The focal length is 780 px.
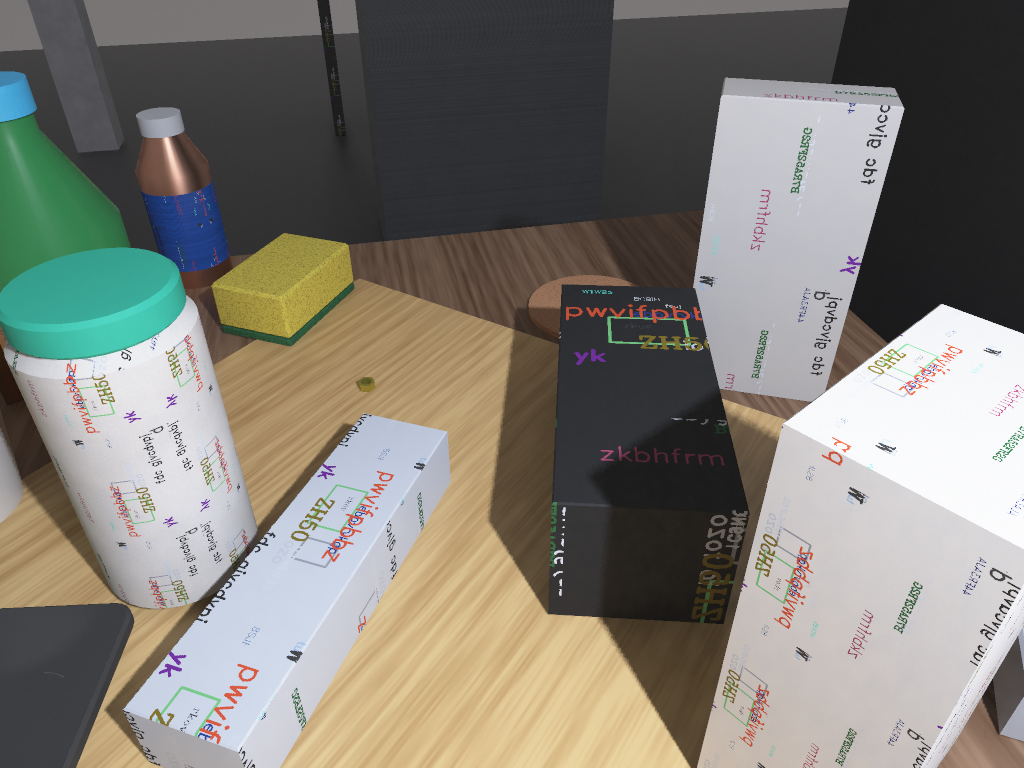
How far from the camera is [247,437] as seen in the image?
46.4 centimetres

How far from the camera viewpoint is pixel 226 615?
31.5 cm

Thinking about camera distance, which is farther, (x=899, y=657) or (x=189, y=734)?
(x=189, y=734)

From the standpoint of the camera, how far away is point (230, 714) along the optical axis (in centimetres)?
28.0

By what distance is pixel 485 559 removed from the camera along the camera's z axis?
1.268ft

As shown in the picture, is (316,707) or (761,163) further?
(761,163)

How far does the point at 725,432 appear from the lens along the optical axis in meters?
0.354

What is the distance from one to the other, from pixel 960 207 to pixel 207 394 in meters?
0.536

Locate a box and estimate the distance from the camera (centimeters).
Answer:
[641, 461], 33.8 centimeters

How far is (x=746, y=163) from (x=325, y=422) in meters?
0.283

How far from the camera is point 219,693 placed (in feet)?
0.940

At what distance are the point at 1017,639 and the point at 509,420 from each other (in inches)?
10.74

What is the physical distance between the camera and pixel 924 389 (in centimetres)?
20.9

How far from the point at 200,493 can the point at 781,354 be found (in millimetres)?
336

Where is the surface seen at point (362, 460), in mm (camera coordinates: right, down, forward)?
(-75, 38, 391)

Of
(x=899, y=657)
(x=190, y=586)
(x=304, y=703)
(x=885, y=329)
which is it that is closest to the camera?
(x=899, y=657)

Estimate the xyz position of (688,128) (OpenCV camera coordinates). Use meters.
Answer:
(0.665, -0.962, 2.954)

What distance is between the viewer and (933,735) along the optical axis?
7.98 inches
